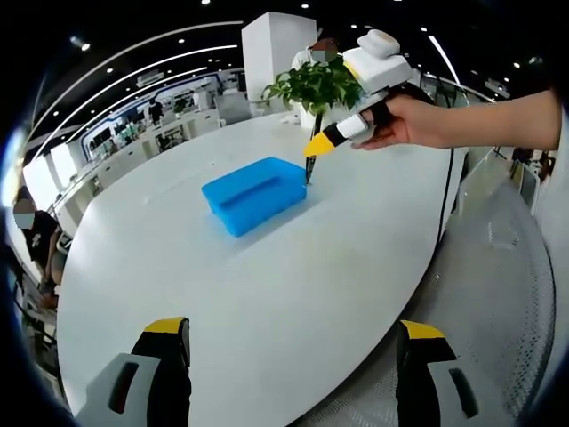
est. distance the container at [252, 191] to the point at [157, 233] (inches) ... 9
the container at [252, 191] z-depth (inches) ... 15
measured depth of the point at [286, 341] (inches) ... 7
